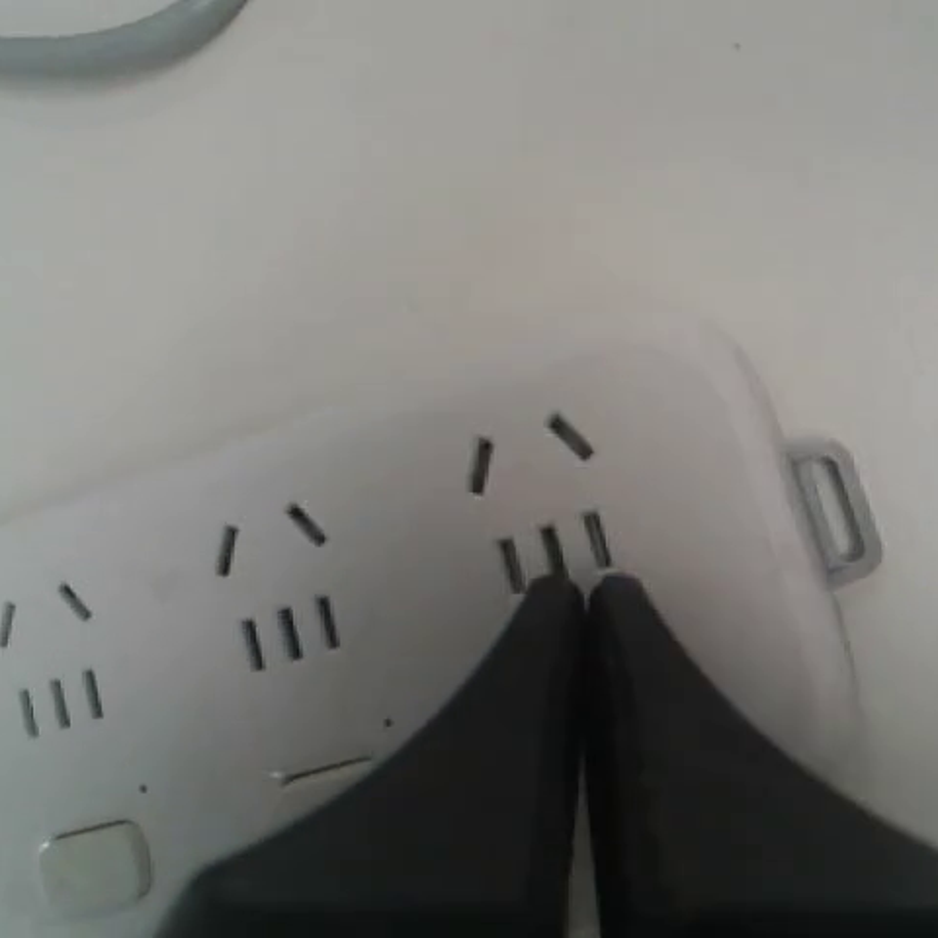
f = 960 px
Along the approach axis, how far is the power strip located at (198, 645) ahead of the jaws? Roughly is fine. 1 in
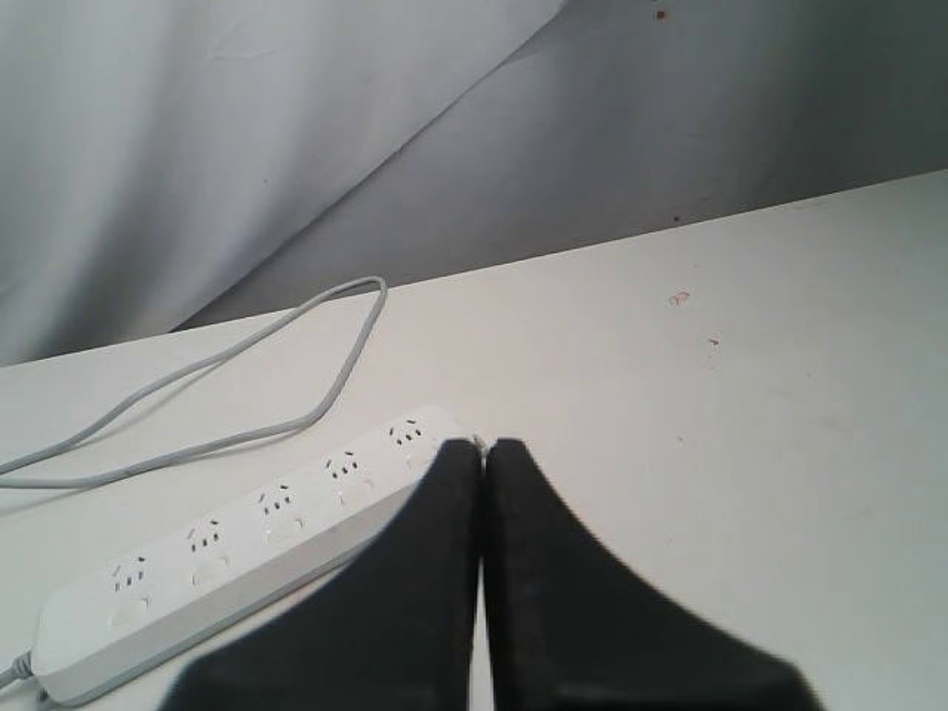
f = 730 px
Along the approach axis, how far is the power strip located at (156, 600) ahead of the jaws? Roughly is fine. 8 in
